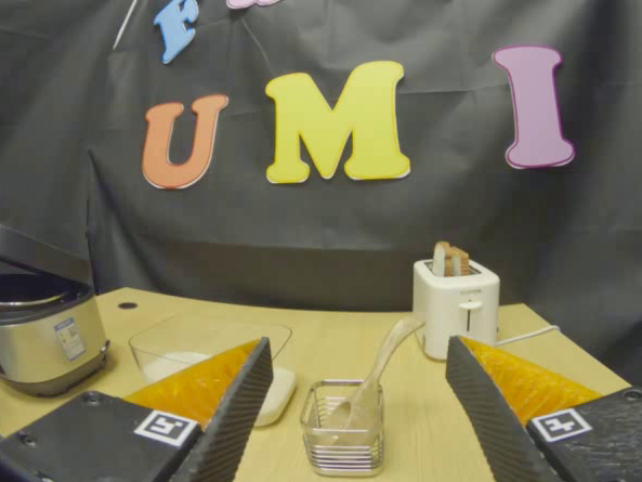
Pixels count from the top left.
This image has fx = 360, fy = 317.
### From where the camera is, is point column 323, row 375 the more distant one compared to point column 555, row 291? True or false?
False

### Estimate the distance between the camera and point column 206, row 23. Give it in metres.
0.947 m

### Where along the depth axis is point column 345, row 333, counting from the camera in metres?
0.725 m

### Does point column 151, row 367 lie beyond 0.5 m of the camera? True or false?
False

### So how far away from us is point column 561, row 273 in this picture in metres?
0.640 m

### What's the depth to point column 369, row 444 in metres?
0.273 m

